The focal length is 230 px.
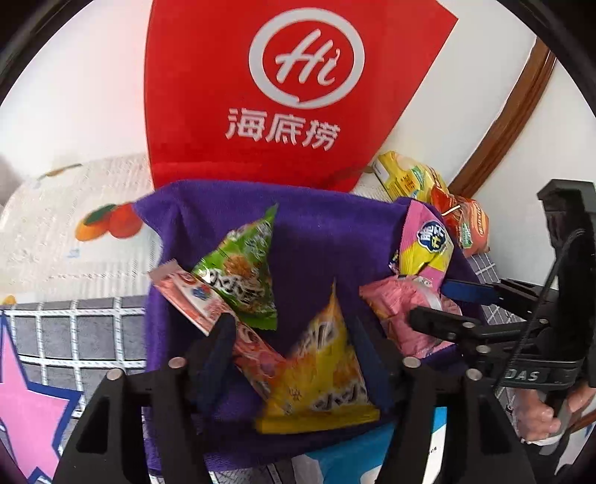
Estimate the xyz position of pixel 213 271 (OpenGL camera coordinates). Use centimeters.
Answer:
(-5.2, -0.8, -14.2)

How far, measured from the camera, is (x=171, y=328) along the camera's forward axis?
114mm

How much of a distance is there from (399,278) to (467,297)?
0.078 m

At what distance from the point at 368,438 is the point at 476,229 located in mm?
377

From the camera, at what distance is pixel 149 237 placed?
17.5cm

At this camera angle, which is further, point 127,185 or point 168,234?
point 127,185

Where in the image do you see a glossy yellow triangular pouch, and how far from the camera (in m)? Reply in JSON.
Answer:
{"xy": [320, 376], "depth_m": 0.108}

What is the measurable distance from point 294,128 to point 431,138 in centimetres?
37.7

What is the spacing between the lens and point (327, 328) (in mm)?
112

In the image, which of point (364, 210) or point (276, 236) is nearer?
point (276, 236)

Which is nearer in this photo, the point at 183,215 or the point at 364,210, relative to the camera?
the point at 183,215

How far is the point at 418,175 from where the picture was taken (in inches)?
11.92

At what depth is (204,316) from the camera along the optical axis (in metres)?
0.119

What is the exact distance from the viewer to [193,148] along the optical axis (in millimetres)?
159

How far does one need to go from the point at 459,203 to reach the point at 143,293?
411 millimetres

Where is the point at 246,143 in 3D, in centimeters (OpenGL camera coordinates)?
(-4.0, 9.6, -17.1)

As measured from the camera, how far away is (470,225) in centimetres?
29.3

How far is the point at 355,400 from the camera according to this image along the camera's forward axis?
0.348 feet
